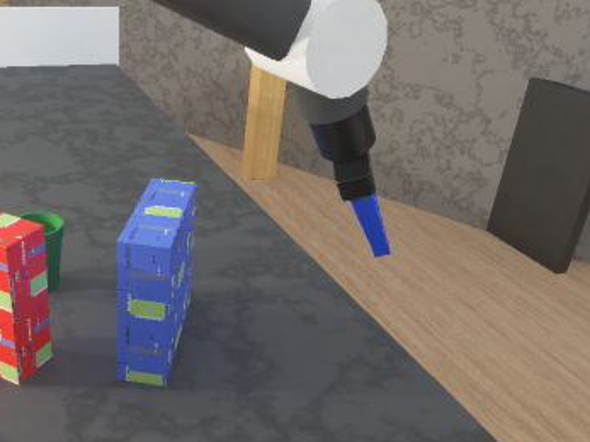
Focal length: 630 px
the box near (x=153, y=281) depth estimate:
0.7 m
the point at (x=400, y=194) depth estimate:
2.9 m
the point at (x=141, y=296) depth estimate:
0.7 m
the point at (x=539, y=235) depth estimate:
2.5 m
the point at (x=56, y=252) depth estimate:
0.9 m
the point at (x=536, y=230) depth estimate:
2.6 m
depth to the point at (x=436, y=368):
1.9 m
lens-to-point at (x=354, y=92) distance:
0.5 m
